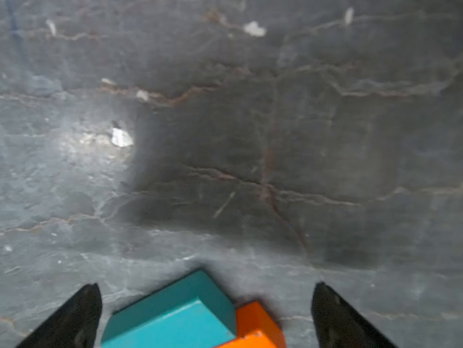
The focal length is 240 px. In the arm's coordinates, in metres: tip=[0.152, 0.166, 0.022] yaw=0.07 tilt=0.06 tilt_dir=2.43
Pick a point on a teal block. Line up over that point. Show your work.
Teal block: at (182, 321)
Where the gripper would land: (214, 260)
Error right in the picture ≈ -0.013 m
Error up in the picture ≈ -0.020 m
Picture right, in the arm's axes = (cos(yaw), sin(yaw)) = (cos(0.07), sin(0.07)) = (0.998, 0.070)
Picture up, in the arm's axes = (-sin(yaw), cos(yaw)) = (-0.070, 0.998)
Move = error right * picture right + error up * picture up = -0.013 * (0.998, 0.070) + (-0.020) * (-0.070, 0.998) = (-0.012, -0.021) m
Goal = tip + move = (0.152, 0.166) + (-0.012, -0.021) = (0.140, 0.145) m
Length of the move = sqrt((-0.012)^2 + (-0.021)^2) = 0.024 m
Lined up already (within 0.02 m)? 0.024 >= 0.02, so no
